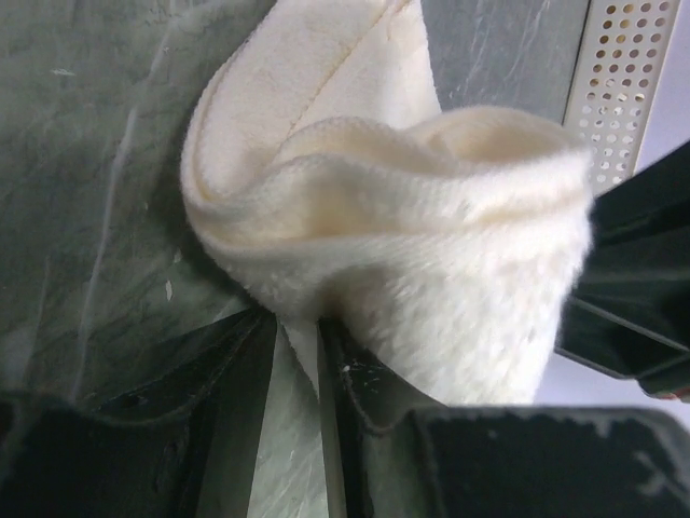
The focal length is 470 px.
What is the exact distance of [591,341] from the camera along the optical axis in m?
0.169

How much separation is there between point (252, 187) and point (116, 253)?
0.033 metres

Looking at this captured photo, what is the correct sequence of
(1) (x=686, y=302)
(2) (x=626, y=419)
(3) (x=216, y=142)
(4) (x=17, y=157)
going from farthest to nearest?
(1) (x=686, y=302)
(3) (x=216, y=142)
(4) (x=17, y=157)
(2) (x=626, y=419)

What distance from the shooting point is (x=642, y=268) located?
13.4cm

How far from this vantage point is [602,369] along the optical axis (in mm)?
168

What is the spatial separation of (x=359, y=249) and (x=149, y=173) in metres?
0.051

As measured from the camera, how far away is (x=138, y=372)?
4.39 inches

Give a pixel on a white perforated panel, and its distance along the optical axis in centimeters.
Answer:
(622, 76), 53.4 centimeters

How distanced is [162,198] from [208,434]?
5.7 cm

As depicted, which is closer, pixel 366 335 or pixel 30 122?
pixel 30 122

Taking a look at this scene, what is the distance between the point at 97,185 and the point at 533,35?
0.371 m

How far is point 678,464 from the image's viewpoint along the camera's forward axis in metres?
0.033

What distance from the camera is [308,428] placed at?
0.642 feet

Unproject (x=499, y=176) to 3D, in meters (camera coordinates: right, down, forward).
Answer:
(0.034, -0.018, 0.106)

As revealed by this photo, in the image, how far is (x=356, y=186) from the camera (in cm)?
10.7

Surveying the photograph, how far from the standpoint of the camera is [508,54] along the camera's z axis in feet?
1.050

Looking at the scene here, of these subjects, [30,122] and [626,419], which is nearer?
[626,419]

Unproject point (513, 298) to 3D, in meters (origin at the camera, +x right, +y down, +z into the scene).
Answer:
(0.041, 0.010, 0.118)
